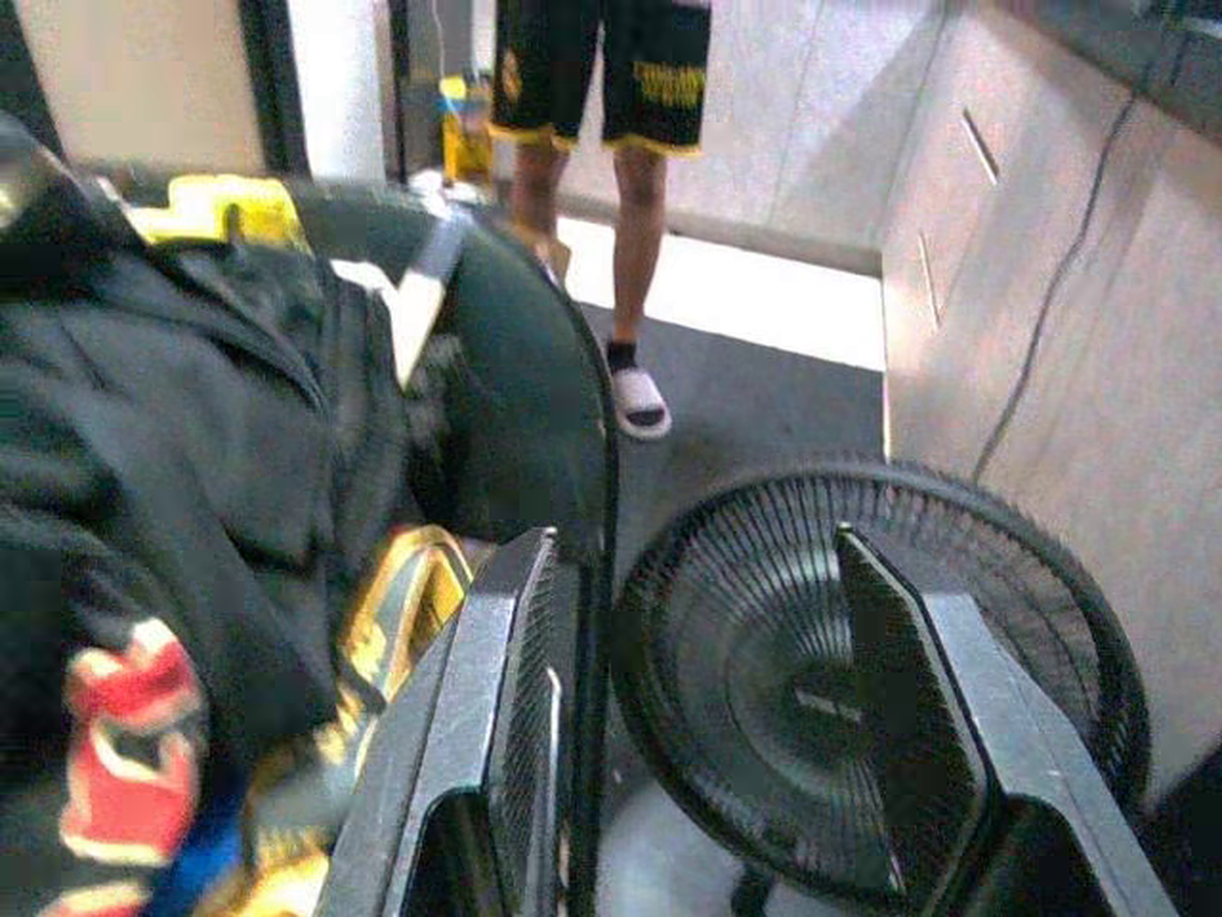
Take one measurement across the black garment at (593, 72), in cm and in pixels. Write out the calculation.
Actual span ≈ 32.1 cm
Edge pixels: (497, 68), (703, 77)
Span in the image = √((703 - 497)² + (77 - 68)²) = 206 px
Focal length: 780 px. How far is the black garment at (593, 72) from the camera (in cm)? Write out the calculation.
Distance = focal length × actual span / span in the image = 780 × 32.1 / 206 = 121.5 cm
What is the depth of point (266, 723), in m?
0.174
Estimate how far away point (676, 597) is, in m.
0.542
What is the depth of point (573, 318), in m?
0.406
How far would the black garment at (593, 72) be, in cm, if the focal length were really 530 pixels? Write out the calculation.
Distance = focal length × actual span / span in the image = 530 × 32.1 / 206 = 82.6 cm
